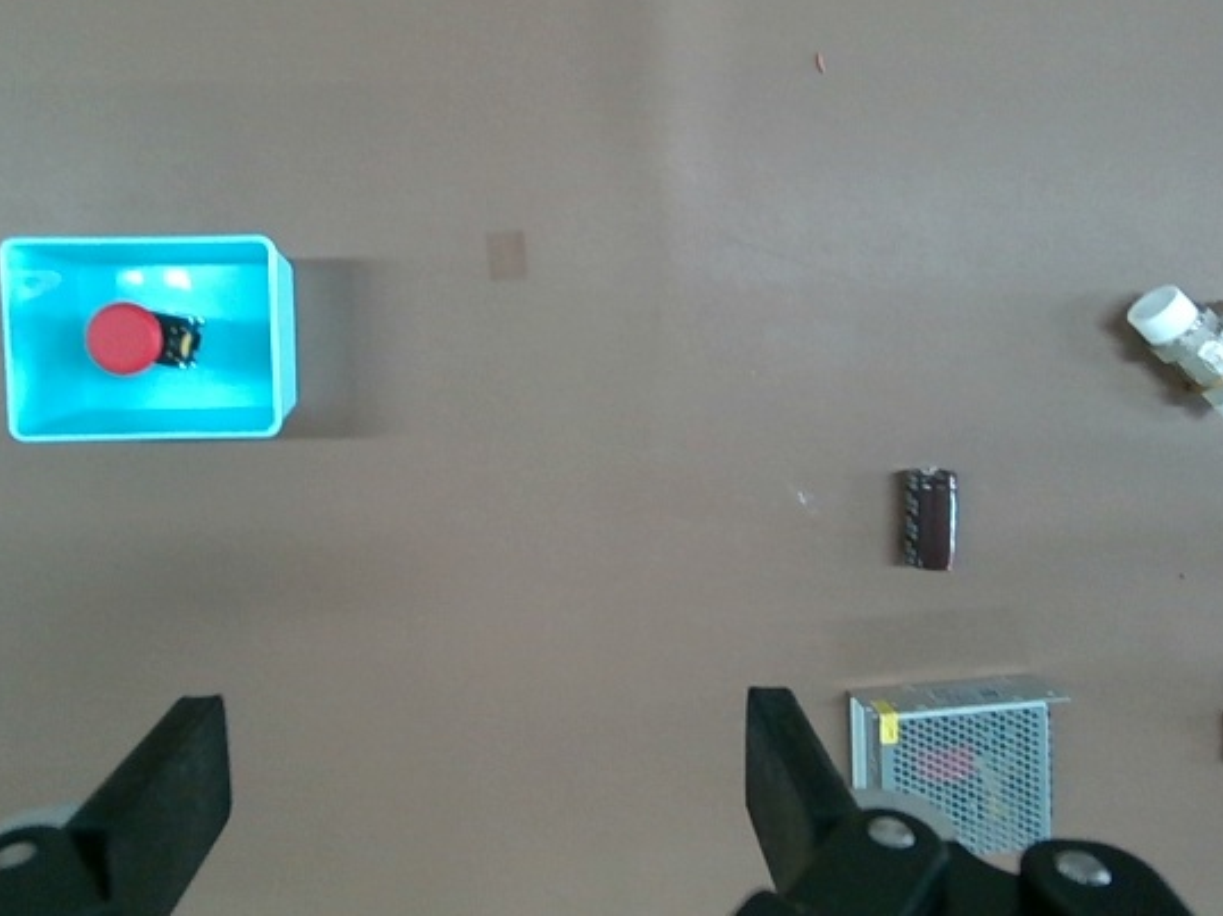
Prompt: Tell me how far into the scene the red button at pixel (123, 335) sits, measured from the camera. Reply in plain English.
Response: The camera is separated from the red button at pixel (123, 335) by 45.9 centimeters.

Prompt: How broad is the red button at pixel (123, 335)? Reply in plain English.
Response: The red button at pixel (123, 335) is approximately 3.9 centimeters in width.

